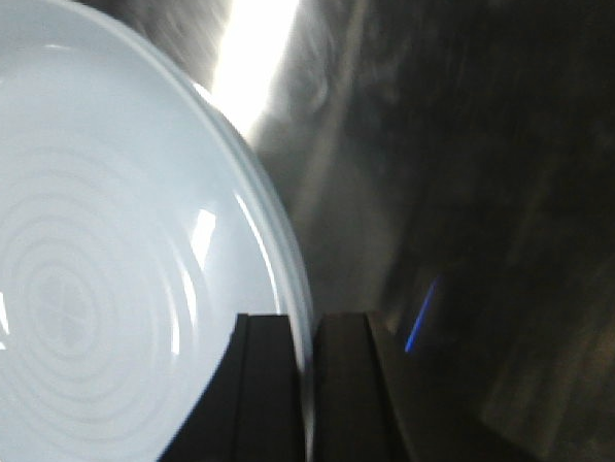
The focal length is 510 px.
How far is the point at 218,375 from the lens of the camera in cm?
9.2

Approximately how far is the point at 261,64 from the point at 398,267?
0.088 metres

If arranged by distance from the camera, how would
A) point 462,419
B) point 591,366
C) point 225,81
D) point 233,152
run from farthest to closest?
point 225,81
point 591,366
point 233,152
point 462,419

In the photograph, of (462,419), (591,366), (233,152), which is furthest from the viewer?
(591,366)

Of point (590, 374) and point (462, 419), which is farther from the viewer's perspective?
point (590, 374)

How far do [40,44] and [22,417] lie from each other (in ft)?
0.422

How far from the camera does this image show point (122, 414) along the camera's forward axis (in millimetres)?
175

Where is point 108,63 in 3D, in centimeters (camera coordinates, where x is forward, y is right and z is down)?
(14.4, -5.6, -4.8)

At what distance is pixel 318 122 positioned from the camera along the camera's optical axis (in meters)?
0.175

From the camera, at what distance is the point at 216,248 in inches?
6.10

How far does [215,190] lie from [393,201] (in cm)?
5.9

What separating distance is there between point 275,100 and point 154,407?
111 mm

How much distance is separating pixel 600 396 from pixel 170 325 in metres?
0.129

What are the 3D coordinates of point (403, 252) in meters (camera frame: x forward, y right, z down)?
(0.167, 0.031, 0.007)

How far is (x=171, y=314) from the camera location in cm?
16.4

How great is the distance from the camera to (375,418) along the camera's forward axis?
82 mm

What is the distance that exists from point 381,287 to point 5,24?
0.442ft

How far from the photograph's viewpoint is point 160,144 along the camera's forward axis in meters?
0.154

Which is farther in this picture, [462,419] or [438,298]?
[438,298]

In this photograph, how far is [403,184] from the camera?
0.167 m

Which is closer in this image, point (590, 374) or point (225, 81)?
point (590, 374)

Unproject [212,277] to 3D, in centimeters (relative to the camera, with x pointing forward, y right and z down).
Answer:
(15.6, -2.9, 1.4)

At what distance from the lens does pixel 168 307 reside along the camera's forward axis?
0.538 feet
